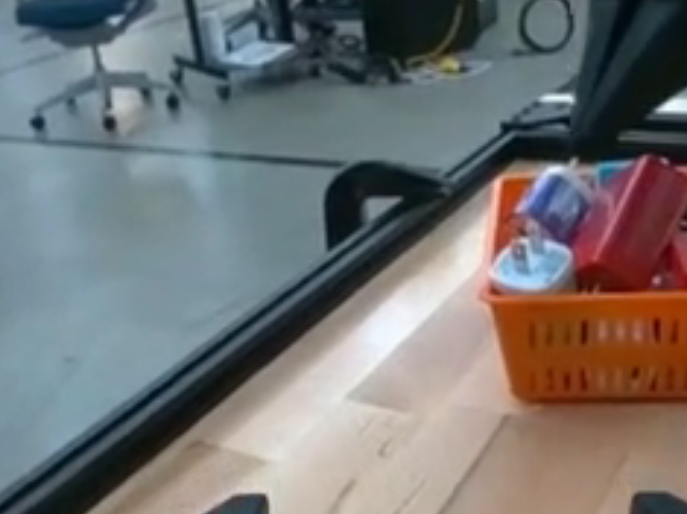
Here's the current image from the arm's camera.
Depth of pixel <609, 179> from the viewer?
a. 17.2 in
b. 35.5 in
a. 17.2 in
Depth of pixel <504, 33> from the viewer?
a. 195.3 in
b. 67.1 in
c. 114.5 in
a. 195.3 in
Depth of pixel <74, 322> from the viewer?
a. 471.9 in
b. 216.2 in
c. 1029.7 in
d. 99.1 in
d. 99.1 in
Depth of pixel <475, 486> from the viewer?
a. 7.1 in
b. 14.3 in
b. 14.3 in
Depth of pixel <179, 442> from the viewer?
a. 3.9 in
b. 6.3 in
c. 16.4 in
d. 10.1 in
c. 16.4 in
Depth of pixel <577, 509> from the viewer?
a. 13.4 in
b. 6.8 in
a. 13.4 in
